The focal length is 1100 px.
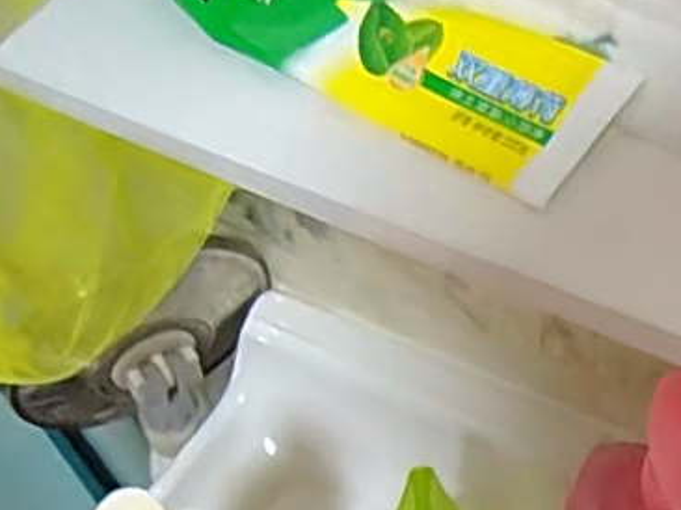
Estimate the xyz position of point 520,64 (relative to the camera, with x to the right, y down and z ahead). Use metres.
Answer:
(0.057, -0.061, 0.350)

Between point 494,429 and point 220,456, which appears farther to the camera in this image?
point 220,456

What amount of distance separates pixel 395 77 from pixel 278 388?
1.192 feet

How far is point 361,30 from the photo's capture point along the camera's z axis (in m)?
0.362

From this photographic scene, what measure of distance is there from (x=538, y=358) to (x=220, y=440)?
0.719ft

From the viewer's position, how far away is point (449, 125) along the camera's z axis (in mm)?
343

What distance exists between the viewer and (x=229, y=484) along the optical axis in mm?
673

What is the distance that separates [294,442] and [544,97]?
0.385 meters

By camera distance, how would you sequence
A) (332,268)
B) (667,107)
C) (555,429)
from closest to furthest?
1. (667,107)
2. (555,429)
3. (332,268)

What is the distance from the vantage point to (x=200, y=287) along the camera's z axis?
26.05 inches

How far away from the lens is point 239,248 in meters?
0.678

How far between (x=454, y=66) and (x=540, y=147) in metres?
0.043

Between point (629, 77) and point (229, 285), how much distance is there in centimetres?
38.1

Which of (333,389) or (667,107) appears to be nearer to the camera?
(667,107)

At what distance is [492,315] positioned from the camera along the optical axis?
1.919 ft

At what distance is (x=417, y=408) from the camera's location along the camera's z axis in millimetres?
644

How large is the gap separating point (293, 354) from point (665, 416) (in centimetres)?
34.8

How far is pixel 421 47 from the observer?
1.173 feet

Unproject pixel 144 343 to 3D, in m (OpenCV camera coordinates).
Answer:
(-0.111, 0.051, 0.642)

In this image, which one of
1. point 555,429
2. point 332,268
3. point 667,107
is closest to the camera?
point 667,107

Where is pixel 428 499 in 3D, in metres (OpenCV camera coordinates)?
(0.039, 0.109, 0.482)

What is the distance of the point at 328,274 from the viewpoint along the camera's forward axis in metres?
0.647

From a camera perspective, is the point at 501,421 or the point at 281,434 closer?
the point at 501,421
